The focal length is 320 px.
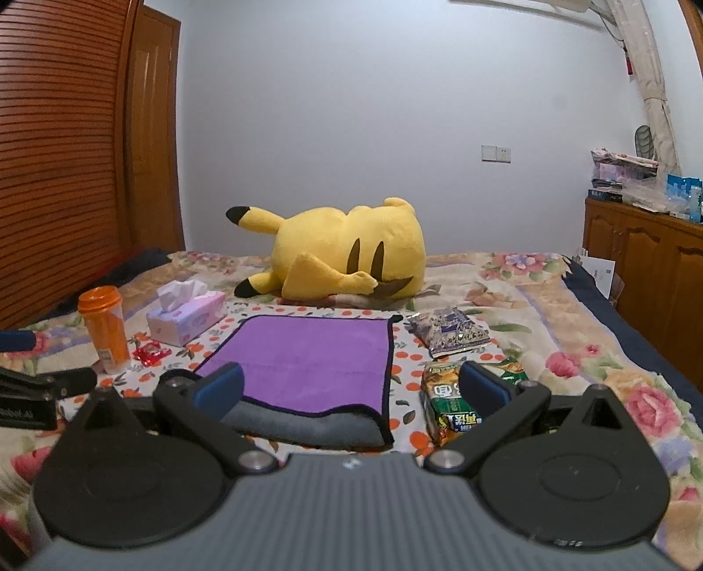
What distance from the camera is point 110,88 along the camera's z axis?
0.714 metres

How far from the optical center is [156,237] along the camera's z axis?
1.719 meters

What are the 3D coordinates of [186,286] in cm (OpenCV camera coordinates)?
(-31.8, -0.3, 56.7)

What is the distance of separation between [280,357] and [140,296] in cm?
52.4

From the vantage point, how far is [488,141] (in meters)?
1.535

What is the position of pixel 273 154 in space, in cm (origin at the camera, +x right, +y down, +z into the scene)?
(-46.5, -77.5, 175.0)

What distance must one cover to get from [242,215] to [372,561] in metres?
0.839

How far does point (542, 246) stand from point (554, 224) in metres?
0.153

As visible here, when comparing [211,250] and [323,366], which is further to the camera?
[211,250]

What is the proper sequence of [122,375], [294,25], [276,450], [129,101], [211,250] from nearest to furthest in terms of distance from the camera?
1. [276,450]
2. [122,375]
3. [129,101]
4. [294,25]
5. [211,250]

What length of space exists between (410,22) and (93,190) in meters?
1.770

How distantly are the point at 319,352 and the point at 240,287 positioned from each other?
1.360 feet

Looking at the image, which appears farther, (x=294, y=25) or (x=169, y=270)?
(x=294, y=25)

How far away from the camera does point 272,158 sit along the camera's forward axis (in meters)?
1.758

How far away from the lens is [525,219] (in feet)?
5.348

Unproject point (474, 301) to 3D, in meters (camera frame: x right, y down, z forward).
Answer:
(0.290, 0.032, 0.744)

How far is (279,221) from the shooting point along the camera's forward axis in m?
0.800

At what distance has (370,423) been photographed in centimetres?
32.0

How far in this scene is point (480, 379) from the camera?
0.103 m

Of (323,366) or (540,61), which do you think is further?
(540,61)

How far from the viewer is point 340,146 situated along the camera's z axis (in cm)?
168.1

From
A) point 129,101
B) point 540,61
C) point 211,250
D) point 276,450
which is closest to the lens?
point 276,450

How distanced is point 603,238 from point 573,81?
37.73 inches
